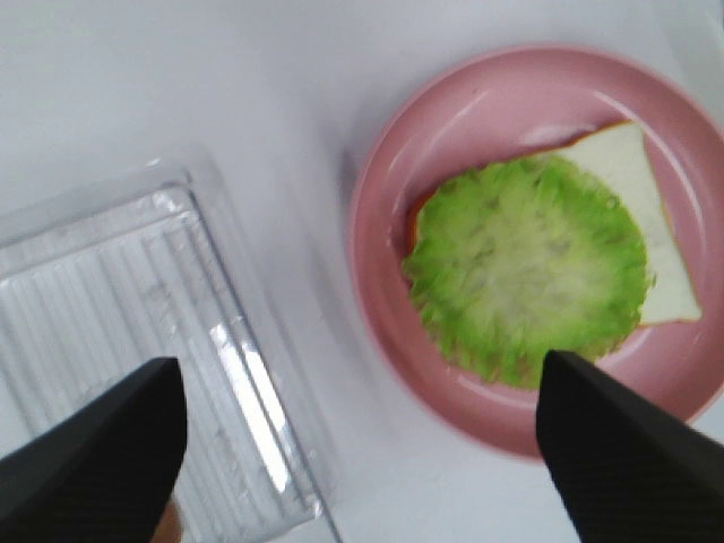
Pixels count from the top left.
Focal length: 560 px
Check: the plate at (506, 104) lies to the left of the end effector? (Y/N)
N.
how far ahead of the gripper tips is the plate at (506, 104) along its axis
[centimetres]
Approx. 19.6 centimetres.
